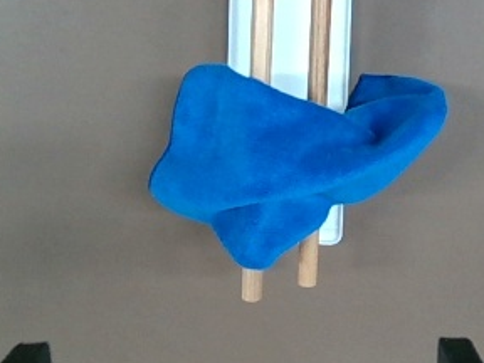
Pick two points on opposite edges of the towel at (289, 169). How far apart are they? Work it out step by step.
True size ≈ 17.5 cm
Endpoints: (159, 161), (396, 177)
Size in the image = √((396 − 159)² + (177 − 161)²) = 238 px
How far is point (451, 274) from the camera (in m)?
0.60
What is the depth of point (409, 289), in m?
0.60
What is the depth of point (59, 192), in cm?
59.1
